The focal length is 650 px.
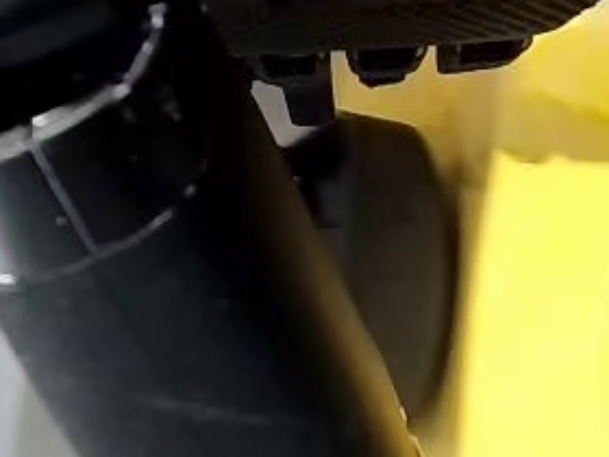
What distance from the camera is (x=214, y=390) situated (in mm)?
58

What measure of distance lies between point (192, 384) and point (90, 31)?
0.103 ft

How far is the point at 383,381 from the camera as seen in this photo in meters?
0.070

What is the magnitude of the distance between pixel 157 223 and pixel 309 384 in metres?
0.020

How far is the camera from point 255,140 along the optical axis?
0.061 meters

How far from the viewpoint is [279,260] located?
0.060m

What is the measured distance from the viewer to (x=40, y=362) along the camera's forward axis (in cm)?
5.8

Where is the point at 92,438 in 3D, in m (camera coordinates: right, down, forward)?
(-0.019, 0.019, 0.060)

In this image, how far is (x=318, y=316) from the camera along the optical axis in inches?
2.43

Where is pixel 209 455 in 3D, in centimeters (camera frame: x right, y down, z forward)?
(-0.8, 2.0, 5.9)

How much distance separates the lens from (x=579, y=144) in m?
0.168

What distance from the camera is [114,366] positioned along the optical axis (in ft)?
0.186

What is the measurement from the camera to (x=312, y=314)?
6.1 cm

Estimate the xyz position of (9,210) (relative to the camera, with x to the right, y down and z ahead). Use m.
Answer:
(-0.024, -0.002, 0.053)
